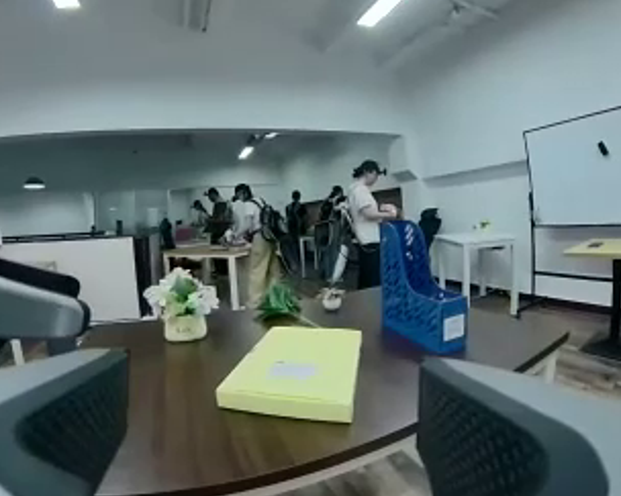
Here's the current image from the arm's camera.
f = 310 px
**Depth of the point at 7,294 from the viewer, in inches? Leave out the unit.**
4.5

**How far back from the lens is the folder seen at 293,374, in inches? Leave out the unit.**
22.3

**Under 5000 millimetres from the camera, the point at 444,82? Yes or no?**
yes

